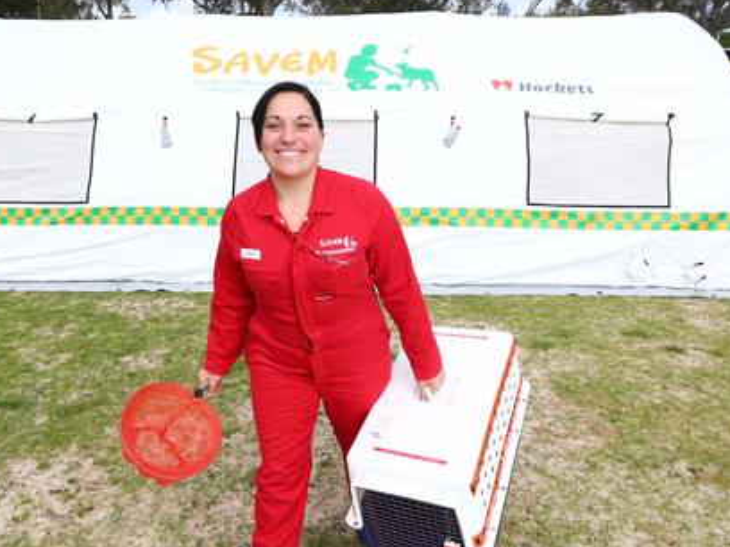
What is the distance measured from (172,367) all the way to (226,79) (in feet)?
10.3

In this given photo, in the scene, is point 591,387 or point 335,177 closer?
point 335,177

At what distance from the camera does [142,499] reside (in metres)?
2.94

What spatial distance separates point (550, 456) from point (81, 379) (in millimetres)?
3116

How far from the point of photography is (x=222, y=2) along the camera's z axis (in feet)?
103

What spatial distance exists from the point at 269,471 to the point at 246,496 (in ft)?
3.42

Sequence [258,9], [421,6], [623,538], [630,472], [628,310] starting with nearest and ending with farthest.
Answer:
[623,538]
[630,472]
[628,310]
[258,9]
[421,6]

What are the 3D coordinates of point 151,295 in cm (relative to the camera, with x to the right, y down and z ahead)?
(-215, 22, 602)

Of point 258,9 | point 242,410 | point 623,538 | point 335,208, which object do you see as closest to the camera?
point 335,208

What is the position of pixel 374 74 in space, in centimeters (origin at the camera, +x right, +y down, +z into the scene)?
(9, -198, 610)

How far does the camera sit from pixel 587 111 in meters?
6.13

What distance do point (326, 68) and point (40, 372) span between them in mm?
3835

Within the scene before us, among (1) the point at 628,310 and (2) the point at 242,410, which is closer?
(2) the point at 242,410

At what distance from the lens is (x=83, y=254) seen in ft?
20.5

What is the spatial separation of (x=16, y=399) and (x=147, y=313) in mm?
1683

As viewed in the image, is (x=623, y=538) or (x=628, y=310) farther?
(x=628, y=310)

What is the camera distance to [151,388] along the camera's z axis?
239 cm

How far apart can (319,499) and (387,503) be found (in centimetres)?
106

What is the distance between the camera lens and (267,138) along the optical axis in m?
1.95

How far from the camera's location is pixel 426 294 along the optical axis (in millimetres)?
6122

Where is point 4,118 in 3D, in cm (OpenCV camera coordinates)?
(-362, -156, 596)

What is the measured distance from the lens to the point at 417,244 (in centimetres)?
631

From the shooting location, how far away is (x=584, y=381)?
430 cm
